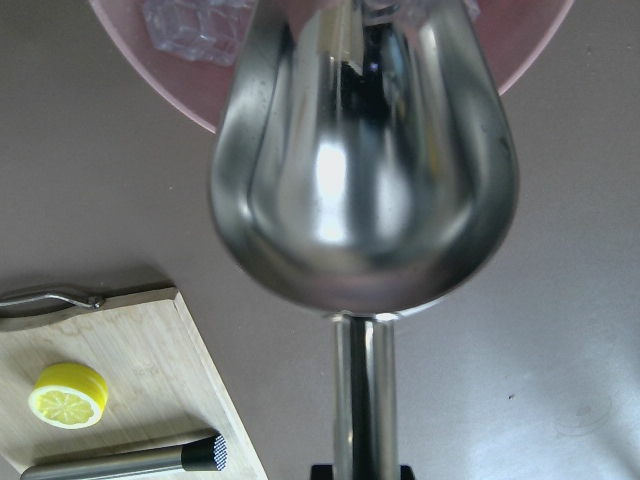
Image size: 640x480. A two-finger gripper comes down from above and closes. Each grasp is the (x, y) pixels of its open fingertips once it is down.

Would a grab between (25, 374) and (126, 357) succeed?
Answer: No

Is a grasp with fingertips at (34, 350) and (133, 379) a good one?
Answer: No

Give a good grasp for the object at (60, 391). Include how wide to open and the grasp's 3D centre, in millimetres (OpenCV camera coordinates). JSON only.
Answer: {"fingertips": [[25, 375], [119, 404]], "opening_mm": 80, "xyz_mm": [-214, 132, 399]}

